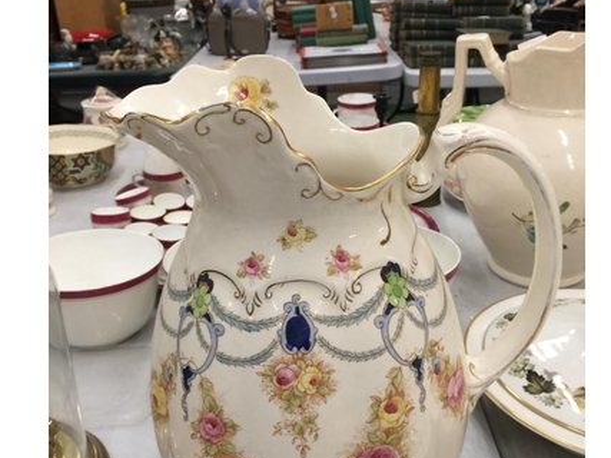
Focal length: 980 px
Of the large ceramic jug at pixel x=312, y=318 and the plate with gold rim at pixel x=541, y=368, the one with the larger depth is the plate with gold rim.
In camera coordinates, the white bowl with pink rim at pixel x=105, y=284 has a depth of 77.3 centimetres.
